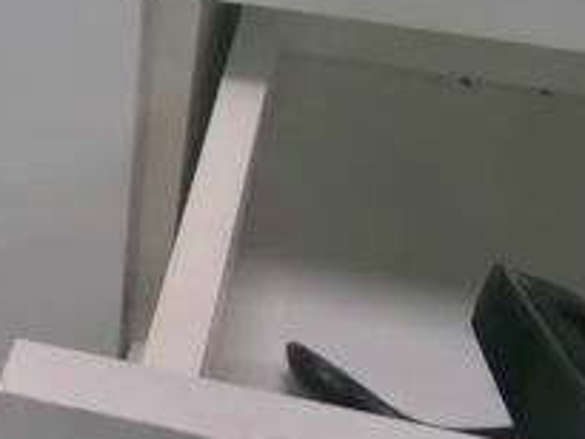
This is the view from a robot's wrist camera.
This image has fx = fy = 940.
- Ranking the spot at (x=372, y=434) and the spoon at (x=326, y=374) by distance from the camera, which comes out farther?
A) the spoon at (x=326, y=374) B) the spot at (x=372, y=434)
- A
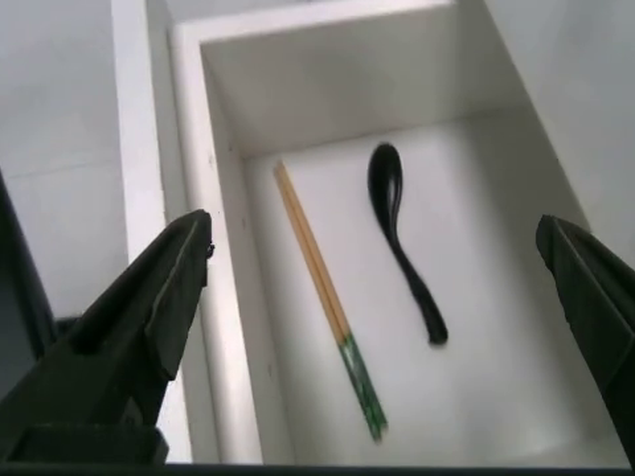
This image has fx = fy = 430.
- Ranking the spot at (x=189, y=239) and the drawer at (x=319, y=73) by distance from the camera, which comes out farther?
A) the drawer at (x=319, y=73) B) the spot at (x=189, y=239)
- A
